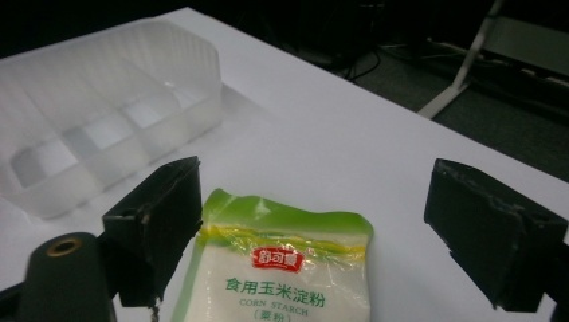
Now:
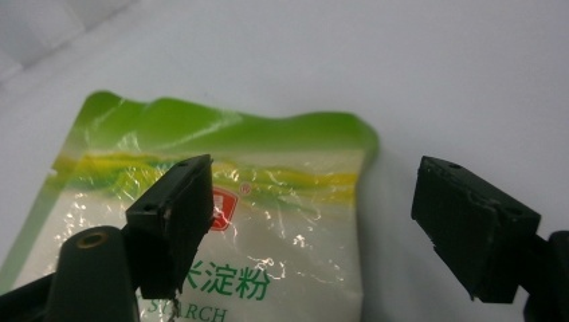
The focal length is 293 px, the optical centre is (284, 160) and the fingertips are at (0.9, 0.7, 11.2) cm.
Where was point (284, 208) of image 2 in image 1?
[329, 262]
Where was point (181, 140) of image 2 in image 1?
[267, 221]
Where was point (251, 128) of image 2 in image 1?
[304, 217]
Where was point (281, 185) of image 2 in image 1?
[327, 250]
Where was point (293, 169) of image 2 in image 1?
[332, 244]
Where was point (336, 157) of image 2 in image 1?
[353, 238]
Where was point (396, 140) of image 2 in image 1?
[384, 232]
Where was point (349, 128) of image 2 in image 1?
[358, 221]
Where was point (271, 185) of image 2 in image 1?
[322, 250]
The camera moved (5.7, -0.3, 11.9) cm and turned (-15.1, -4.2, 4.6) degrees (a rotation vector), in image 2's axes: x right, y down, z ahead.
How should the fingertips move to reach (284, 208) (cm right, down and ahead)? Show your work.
In image 1: (329, 262)
Lens distortion: small
Without the rotation = (329, 262) rotated by (15.1, 4.2, -4.6) degrees = (353, 177)
Disparity in x = 353 − 284 = 69 px
Pixels from centre = 353 − 284 = 69 px
Depth = (focal length × move right − pixels from centre × move ahead) ÷ disparity = (293 × 5.7 − 69 × 11.9) ÷ 69 = (1670.1 − 821.1) ÷ 69 = 849 ÷ 69 = 12.3 cm
Right of the camera = (x − centre x) × depth ÷ focal length = (284 − 284) × 12.3 ÷ 293 = 0.0 cm
Down from the camera = (y − centre y) × depth ÷ focal length = (208 − 160) × 12.3 ÷ 293 = 2.0 cm
From the fingertips = (right, down, depth) − fingertips = (0.0, 2.0, 12.3) − (0.9, 0.7, 11.2) = (-0.9, 1.3, 1.1) cm
Between the fingers? maybe
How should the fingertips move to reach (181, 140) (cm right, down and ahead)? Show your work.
In image 1: (267, 221)
Lens distortion: small
Without the rotation = (267, 221) rotated by (15.1, 4.2, -4.6) degrees = (290, 143)
Disparity in x = 290 − 181 = 109 px
Pixels from centre = 290 − 284 = 6 px
Depth = (focal length × move right − pixels from centre × move ahead) ÷ disparity = (293 × 5.7 − 6 × 11.9) ÷ 109 = (1670.1 − 71.4) ÷ 109 = 1598.7 ÷ 109 = 14.7 cm
Right of the camera = (x − centre x) × depth ÷ focal length = (181 − 284) × 14.7 ÷ 293 = -5.2 cm
Down from the camera = (y − centre y) × depth ÷ focal length = (140 − 160) × 14.7 ÷ 293 = -1.0 cm
From the fingertips = (right, down, depth) − fingertips = (-5.2, -1.0, 14.7) − (0.9, 0.7, 11.2) = (-6.1, -1.7, 3.5) cm
Between the fingers? no
